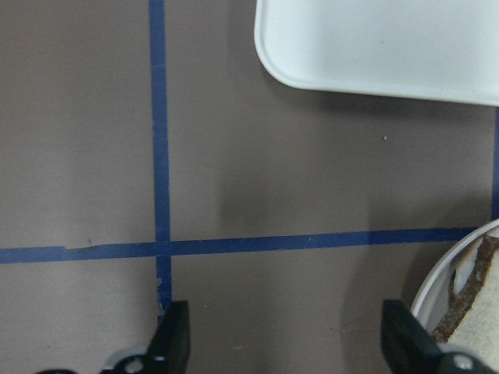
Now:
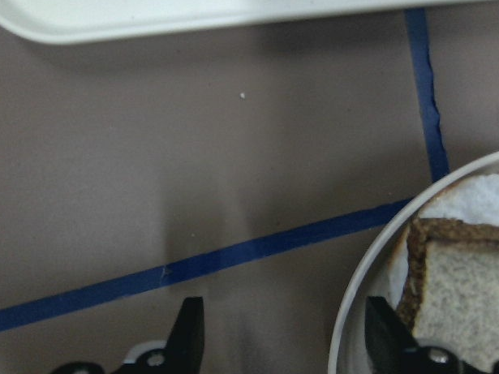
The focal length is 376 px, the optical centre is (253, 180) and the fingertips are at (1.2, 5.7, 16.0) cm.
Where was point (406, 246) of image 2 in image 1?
[477, 252]
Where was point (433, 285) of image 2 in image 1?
[491, 277]
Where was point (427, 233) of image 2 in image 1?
[495, 244]
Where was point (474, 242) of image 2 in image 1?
out of view
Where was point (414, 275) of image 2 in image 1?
[480, 269]
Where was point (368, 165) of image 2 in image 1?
[452, 199]
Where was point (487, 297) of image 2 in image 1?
out of view
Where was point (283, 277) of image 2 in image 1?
[382, 260]
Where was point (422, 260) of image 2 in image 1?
[488, 260]
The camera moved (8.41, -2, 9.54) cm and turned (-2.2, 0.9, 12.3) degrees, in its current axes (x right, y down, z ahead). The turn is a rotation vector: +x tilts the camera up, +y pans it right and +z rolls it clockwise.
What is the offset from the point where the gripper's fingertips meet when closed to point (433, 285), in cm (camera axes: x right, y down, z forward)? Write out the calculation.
Match in image 1: (491, 277)
Lens distortion: small
With the camera's turn undone = (491, 277) rotated by (2.2, -0.9, -12.3) degrees = (495, 210)
Shift in y = 210 - 285 = -75 px
Pixels from centre = 210 - 180 = 30 px
Depth = (focal length * move down - pixels from centre * move ahead) / shift = (376 * (-2) - 30 * 9.54) / (-75) = (-752 - 286.2) / (-75) = -1038.2 / (-75) = 13.8 cm
Right of the camera = (x - centre x) * depth / focal length = (433 - 253) * 13.8 / 376 = 6.6 cm
Down from the camera = (y - centre y) * depth / focal length = (285 - 180) * 13.8 / 376 = 3.9 cm
From the fingertips = (right, down, depth) - fingertips = (6.6, 3.9, 13.8) - (1.2, 5.7, 16.0) = (5.4, -1.8, -2.2) cm
Would closing now pinch that exact spot? no
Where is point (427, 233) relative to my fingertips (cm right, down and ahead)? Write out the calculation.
Match in image 1: (495, 244)
Lens distortion: small
With the camera's turn undone = (495, 244) rotated by (2.2, -0.9, -12.3) degrees = (492, 177)
Shift in x = 492 - 427 = 65 px
Pixels from centre = 492 - 253 = 239 px
Depth = (focal length * move right - pixels from centre * move ahead) / shift = (376 * 8.41 - 239 * 9.54) / 65 = (3162.16 - 2280.06) / 65 = 882.1 / 65 = 13.6 cm
Right of the camera = (x - centre x) * depth / focal length = (427 - 253) * 13.6 / 376 = 6.3 cm
Down from the camera = (y - centre y) * depth / focal length = (233 - 180) * 13.6 / 376 = 1.9 cm
From the fingertips = (right, down, depth) - fingertips = (6.3, 1.9, 13.6) - (1.2, 5.7, 16.0) = (5.1, -3.8, -2.4) cm
Would closing now pinch that exact spot? no
